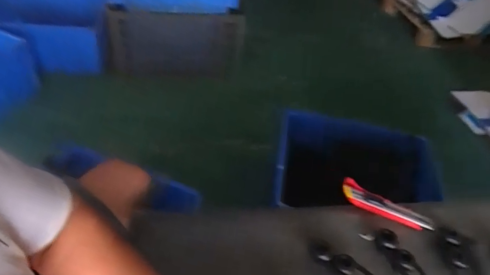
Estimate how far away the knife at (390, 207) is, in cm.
60.7
